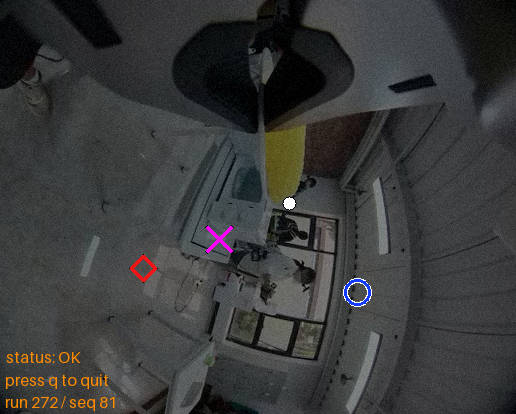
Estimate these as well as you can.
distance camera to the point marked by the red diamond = 1.1 meters
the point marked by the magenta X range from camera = 0.8 meters
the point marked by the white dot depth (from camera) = 3.9 meters
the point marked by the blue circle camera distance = 2.5 meters
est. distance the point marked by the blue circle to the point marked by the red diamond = 3.6 meters
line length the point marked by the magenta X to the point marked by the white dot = 3.3 meters
